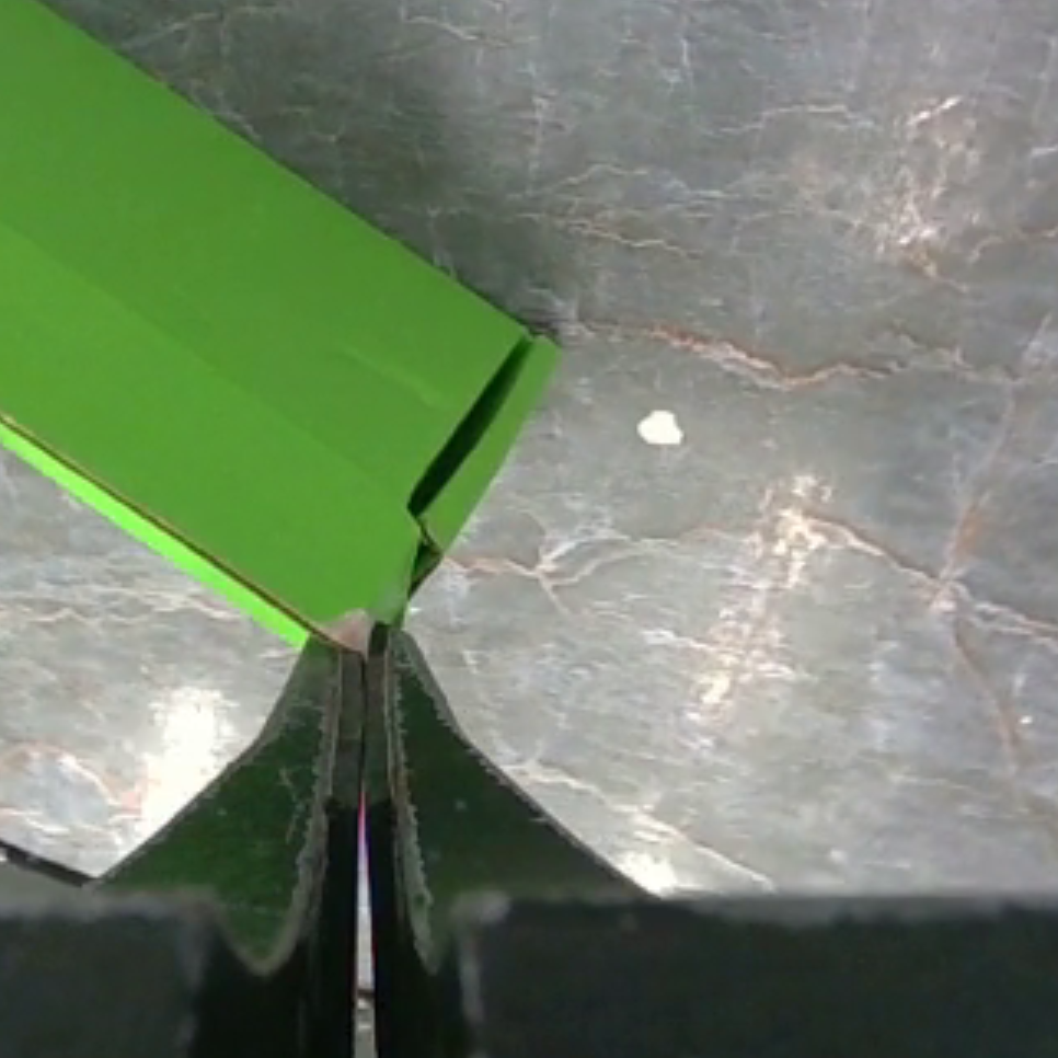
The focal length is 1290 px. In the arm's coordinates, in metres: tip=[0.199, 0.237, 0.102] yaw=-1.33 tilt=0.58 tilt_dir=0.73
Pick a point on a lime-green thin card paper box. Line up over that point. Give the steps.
Lime-green thin card paper box: pixel (24, 221)
Where the gripper would land: (509, 429)
Offset right in the picture ≈ -0.048 m
Offset up in the picture ≈ 0.046 m
Picture right, in the arm's axes = (cos(yaw), sin(yaw)) = (cos(-1.33), sin(-1.33)) = (0.238, -0.971)
Picture up, in the arm's axes = (-sin(yaw), cos(yaw)) = (0.971, 0.238)
Move = offset right × picture right + offset up × picture up = -0.048 × (0.238, -0.971) + 0.046 × (0.971, 0.238) = (0.033, 0.058) m
Target = tip + move = (0.199, 0.237) + (0.033, 0.058) = (0.232, 0.295) m
Distance to move = √(0.033² + 0.058²) = 0.067 m
Lined up before the move (within 0.02 m)? 0.067 ≥ 0.02, so no
